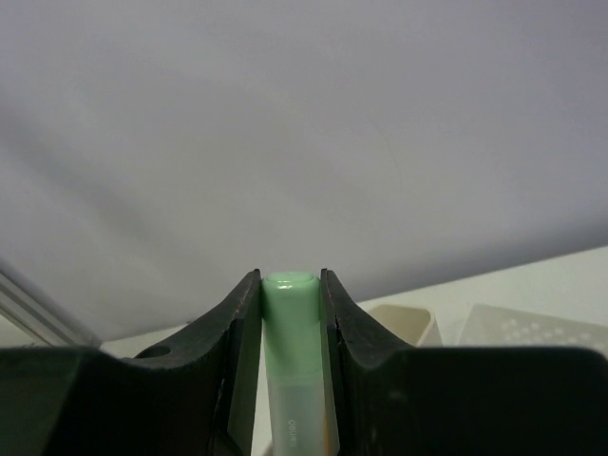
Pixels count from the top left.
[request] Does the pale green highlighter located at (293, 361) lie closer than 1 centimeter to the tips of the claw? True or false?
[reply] false
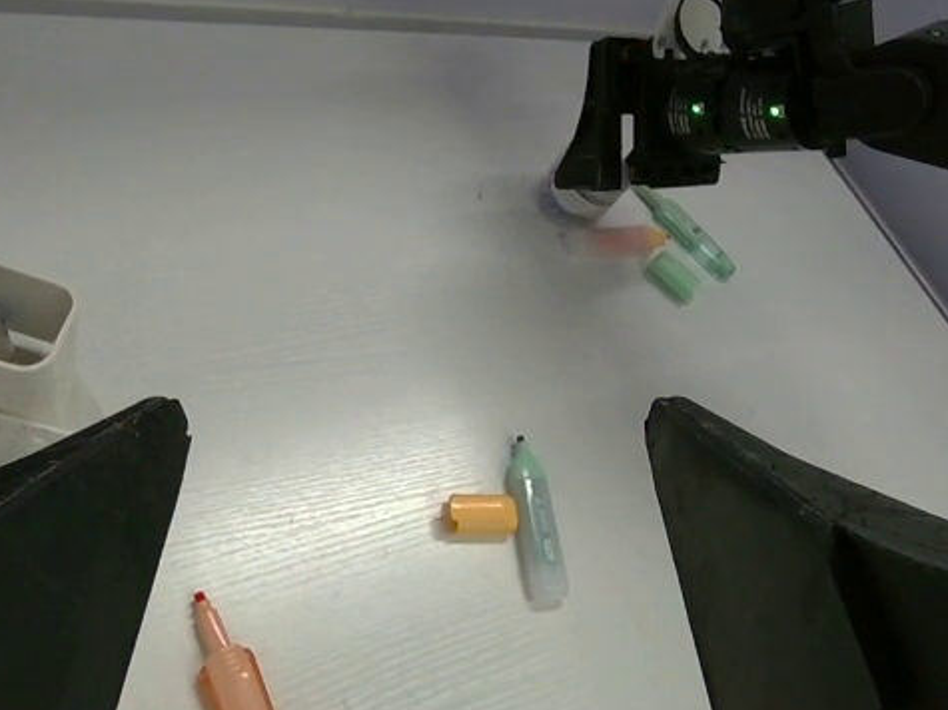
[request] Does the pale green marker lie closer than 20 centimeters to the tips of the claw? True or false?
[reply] false
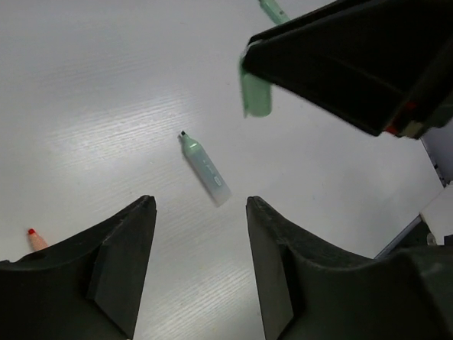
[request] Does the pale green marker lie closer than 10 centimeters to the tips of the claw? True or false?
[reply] false
